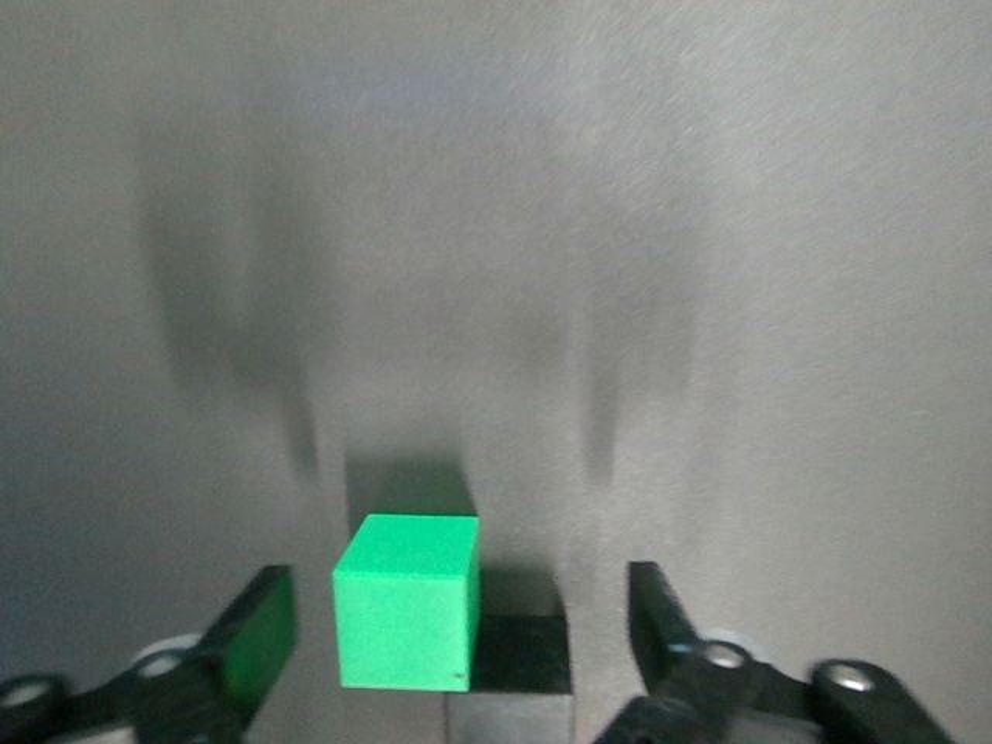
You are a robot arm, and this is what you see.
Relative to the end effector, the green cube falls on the left.
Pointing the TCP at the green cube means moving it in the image up.
